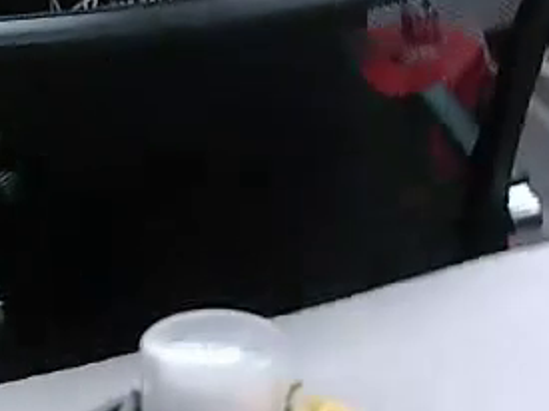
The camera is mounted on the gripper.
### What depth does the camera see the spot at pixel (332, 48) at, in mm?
670 millimeters

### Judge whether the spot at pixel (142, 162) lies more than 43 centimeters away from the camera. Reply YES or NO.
YES

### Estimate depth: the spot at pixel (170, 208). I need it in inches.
29.0 inches

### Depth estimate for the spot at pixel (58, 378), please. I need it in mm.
522 millimeters

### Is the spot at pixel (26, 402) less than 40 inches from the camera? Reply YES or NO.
YES

